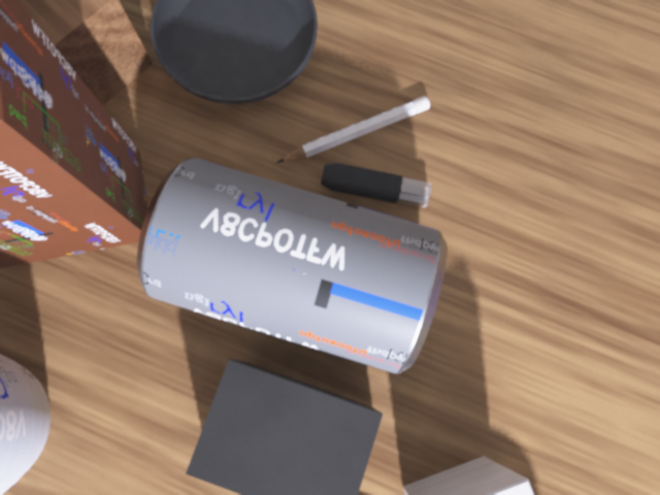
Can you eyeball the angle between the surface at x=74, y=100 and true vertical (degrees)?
0°.
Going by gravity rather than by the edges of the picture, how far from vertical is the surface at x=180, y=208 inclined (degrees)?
87°.
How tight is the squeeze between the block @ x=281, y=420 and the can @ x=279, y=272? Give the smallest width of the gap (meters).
0.015 m.
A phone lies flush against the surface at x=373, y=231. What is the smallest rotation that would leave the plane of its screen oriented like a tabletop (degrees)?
32°.
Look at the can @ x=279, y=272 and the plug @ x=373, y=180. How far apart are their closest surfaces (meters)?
0.021 m.
